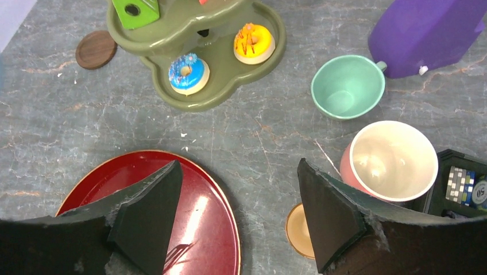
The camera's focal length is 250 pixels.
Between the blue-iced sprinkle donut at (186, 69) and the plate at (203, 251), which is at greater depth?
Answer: I'd go with the blue-iced sprinkle donut.
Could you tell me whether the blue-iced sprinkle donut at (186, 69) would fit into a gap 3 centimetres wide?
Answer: No.
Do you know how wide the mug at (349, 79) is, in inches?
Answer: Around 3.5 inches, I'd say.
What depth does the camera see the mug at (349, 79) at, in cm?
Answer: I'd say 36.2 centimetres.
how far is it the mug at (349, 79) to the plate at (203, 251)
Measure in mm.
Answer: About 325 millimetres.
